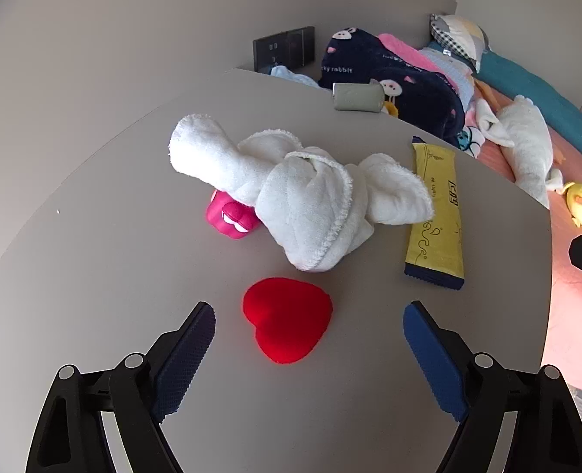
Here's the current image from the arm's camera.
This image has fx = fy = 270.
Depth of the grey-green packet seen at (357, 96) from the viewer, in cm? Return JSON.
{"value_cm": 26.4}

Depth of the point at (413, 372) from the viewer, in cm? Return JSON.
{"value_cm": 13.2}

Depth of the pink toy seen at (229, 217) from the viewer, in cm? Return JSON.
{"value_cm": 15.6}

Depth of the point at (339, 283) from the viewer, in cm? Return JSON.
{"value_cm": 16.6}

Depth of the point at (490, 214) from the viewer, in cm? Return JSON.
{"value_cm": 19.8}

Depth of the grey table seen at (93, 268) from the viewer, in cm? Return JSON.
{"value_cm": 17.1}

